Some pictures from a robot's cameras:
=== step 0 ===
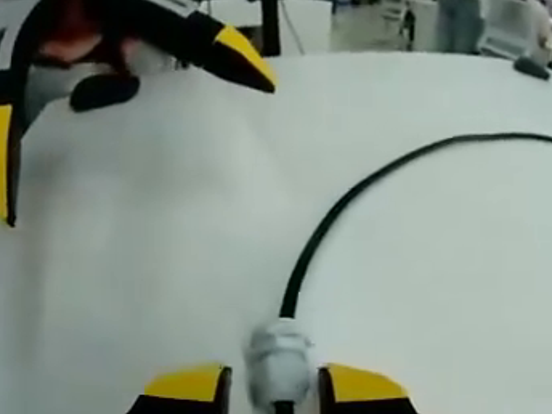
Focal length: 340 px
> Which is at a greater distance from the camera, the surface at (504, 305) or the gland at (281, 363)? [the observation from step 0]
surface at (504, 305)
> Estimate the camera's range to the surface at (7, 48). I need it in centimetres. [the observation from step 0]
10.9
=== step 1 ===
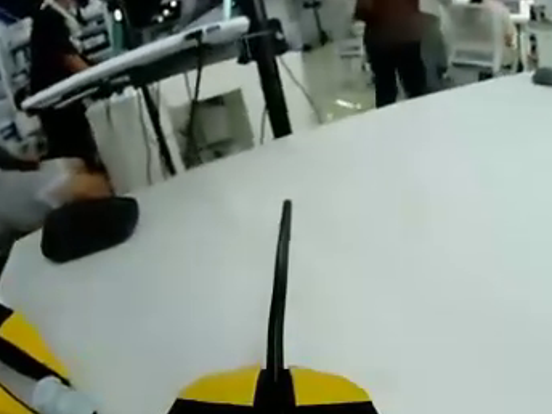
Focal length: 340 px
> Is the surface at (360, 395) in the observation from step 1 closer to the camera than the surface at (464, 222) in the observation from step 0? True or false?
True
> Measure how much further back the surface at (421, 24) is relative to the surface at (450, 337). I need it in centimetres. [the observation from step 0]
329.9
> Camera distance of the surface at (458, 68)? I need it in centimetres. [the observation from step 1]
263.2
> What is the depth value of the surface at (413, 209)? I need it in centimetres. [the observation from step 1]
23.1
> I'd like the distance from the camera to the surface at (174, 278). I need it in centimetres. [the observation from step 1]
21.0
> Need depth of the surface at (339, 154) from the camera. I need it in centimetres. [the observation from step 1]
34.1
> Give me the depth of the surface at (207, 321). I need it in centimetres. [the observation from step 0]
14.4
